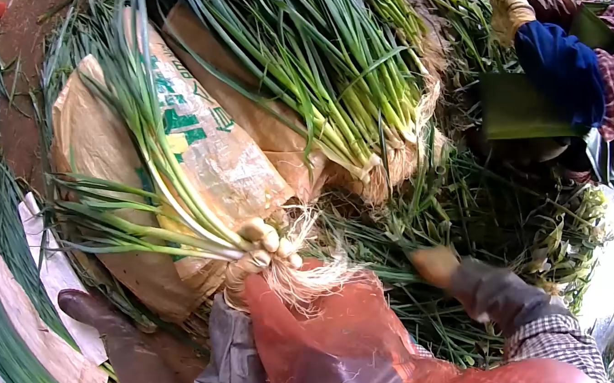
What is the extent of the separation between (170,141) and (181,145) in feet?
0.07

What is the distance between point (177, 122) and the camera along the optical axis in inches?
16.41

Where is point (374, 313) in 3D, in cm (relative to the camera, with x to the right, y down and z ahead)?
(7.7, 14.9, 31.1)

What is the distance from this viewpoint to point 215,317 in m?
0.33

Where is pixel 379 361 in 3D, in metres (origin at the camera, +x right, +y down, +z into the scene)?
(0.060, 0.157, 0.216)

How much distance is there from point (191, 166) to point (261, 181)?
0.12 metres

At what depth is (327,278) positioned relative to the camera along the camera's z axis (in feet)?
1.15

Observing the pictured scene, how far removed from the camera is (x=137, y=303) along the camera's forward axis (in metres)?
0.58

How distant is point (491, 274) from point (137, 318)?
78.6 cm

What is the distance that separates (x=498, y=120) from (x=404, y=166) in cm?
22.1

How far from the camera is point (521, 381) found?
12.8 centimetres

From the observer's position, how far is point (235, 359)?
0.988 ft

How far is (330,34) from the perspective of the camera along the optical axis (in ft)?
1.42

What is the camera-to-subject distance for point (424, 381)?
0.788 feet

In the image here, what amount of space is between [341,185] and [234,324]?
0.39m

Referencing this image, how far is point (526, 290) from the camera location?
0.30 m

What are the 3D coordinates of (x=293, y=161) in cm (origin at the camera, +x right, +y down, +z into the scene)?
(-2.6, -5.7, 52.7)

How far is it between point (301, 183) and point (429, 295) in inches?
16.13
